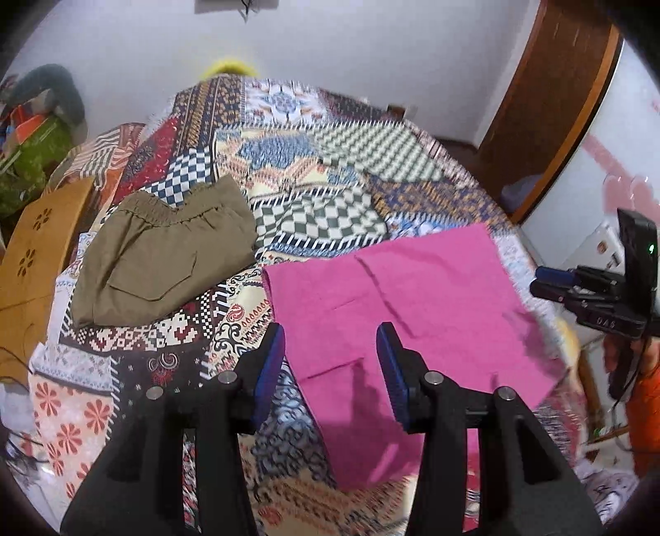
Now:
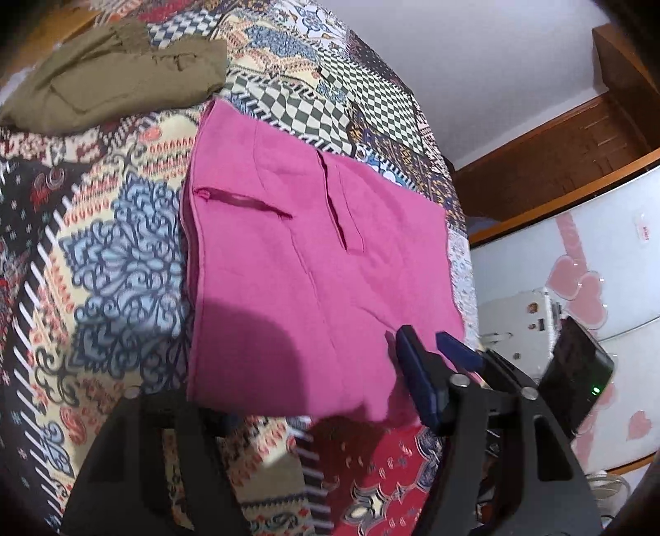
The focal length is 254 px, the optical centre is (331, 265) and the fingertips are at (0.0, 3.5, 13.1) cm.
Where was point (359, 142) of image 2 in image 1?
[387, 214]
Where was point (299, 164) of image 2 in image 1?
[354, 287]
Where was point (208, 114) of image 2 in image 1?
[268, 279]
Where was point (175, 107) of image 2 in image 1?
[235, 273]
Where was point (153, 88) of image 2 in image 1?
[207, 264]
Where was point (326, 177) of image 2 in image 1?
[377, 284]
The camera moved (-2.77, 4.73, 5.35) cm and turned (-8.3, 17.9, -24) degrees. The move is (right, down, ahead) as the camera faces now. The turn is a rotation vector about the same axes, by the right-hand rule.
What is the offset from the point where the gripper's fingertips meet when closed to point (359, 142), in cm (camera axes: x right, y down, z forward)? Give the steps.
Match in image 1: (387, 214)
Lens distortion: too large to triangulate
Depth by eye ≈ 28.3 cm
Right of the camera ≈ 3.4 cm
Down from the camera ≈ -15.0 cm
Offset = (right, down, depth) - fingertips = (3.4, -15.0, 28.3) - (0.0, 3.5, 13.1) = (3.4, -18.5, 15.2) cm
Between the fingers? no
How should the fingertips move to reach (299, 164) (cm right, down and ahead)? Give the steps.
Match in image 1: (354, 287)
Lens distortion: too large to triangulate
Depth by eye ≈ 16.7 cm
Right of the camera ≈ -2.2 cm
Down from the camera ≈ -7.1 cm
Offset = (right, down, depth) - fingertips = (-2.2, -7.1, 16.7) - (0.0, 3.5, 13.1) = (-2.2, -10.6, 3.6) cm
Between the fingers? no
